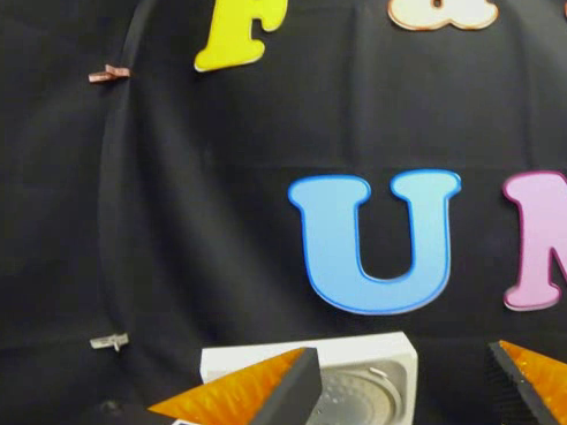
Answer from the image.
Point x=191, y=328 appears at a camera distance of 82 cm.
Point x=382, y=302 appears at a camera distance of 67 cm.
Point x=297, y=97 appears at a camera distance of 72 cm.
